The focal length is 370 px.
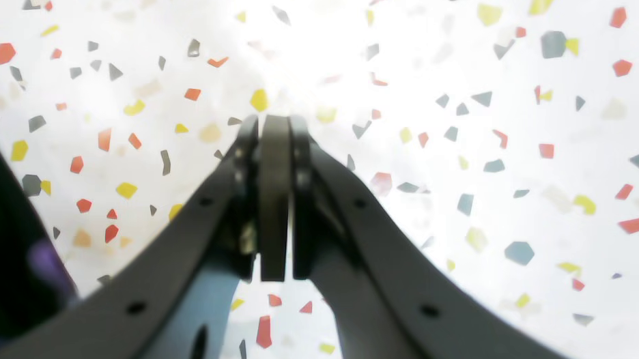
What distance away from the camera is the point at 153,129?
21.0cm

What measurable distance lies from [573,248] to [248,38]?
0.210 m

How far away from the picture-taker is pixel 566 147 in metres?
0.210

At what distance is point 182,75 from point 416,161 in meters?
0.140

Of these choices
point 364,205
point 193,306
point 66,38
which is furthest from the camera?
point 66,38

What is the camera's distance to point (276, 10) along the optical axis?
20.4cm

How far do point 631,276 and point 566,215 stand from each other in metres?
0.047

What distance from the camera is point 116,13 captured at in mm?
204

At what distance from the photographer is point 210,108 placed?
209 mm

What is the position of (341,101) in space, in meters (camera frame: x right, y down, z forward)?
(0.011, -0.043, 0.209)

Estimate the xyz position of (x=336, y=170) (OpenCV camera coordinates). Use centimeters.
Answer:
(0.4, -0.2, 9.8)

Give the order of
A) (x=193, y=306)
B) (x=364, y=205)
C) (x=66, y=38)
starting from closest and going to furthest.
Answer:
(x=193, y=306)
(x=364, y=205)
(x=66, y=38)

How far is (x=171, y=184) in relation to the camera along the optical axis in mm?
213

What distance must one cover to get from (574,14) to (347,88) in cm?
12.0

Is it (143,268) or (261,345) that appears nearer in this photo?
(143,268)

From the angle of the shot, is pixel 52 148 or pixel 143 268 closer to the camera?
pixel 143 268

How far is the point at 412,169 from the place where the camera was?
0.212 m

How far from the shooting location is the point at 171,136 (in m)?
0.211

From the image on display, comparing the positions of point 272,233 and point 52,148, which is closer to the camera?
point 272,233

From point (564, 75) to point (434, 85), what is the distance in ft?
0.215

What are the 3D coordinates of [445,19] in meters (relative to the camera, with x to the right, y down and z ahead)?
(0.066, -0.085, 0.205)

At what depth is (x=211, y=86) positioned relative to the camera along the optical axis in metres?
0.208

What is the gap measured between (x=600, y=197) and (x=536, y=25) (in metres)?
0.096
